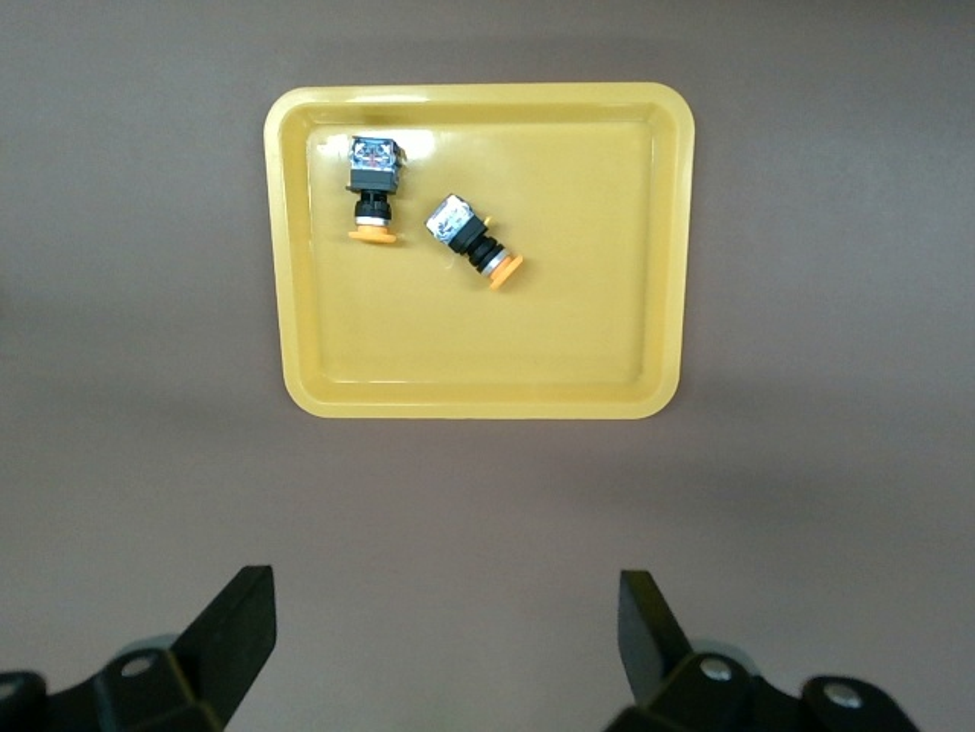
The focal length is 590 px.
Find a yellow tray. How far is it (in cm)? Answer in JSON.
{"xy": [393, 331], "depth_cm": 51.8}
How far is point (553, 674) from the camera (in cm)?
58.8
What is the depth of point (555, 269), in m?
0.501
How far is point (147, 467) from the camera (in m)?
0.556
